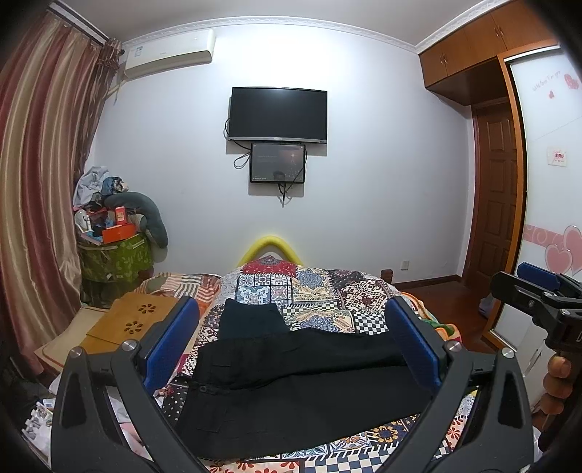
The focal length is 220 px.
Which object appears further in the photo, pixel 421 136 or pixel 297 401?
pixel 421 136

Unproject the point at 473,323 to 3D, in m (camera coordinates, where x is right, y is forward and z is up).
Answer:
(1.539, 1.306, -0.751)

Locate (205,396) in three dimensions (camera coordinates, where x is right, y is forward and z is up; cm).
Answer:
(-18.1, 35.3, -34.0)

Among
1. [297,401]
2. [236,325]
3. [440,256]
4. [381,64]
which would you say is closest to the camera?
[297,401]

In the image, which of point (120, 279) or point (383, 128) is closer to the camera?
point (120, 279)

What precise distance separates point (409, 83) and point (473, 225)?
1.61 m

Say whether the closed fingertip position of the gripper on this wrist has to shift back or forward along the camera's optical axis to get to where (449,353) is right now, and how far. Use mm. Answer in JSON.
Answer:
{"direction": "back", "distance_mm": 68}

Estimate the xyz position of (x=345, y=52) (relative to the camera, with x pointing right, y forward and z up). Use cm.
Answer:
(46.9, 142.5, 158.3)

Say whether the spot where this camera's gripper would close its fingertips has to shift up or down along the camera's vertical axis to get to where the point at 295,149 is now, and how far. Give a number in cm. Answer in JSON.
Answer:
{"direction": "up", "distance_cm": 64.9}

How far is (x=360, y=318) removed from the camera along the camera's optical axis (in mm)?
645

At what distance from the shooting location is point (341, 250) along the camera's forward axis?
1836 millimetres

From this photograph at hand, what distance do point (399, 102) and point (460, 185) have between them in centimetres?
109.8

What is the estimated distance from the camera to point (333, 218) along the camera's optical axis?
1.76 meters

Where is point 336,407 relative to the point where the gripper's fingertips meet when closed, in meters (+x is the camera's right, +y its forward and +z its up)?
(0.080, 0.173, -0.271)

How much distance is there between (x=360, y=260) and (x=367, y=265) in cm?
9.0

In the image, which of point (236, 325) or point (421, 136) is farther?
point (421, 136)

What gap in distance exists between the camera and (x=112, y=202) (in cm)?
125.4

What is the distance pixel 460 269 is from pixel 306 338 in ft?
8.17

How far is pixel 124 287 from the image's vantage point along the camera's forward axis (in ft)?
4.02

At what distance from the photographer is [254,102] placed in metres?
1.42

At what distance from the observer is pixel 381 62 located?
146.8 cm

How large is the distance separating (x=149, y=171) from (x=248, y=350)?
163.8 cm

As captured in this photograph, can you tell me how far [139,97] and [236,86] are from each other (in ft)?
2.94

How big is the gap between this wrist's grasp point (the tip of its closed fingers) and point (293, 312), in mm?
707

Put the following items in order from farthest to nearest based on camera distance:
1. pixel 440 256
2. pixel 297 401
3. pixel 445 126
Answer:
pixel 440 256 > pixel 445 126 > pixel 297 401

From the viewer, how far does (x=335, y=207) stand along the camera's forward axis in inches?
68.70

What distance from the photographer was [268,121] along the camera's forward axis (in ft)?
4.80
